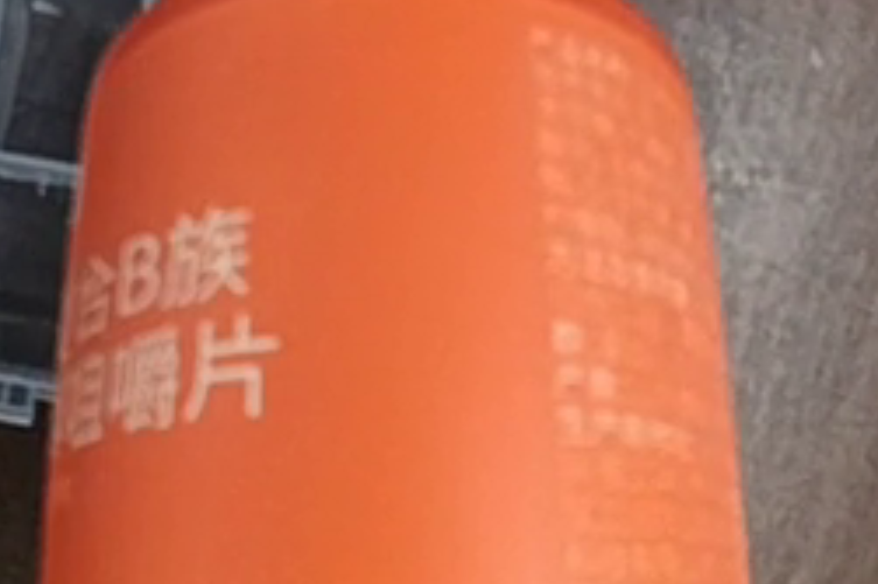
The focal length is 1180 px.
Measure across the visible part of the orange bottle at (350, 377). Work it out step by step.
True span ≈ 4.4 cm
Opposite edges: (61, 377), (725, 377)
Span in the image = 725 - 61 = 664 px
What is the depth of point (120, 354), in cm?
7.1
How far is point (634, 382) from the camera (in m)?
0.07
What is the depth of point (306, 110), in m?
0.07
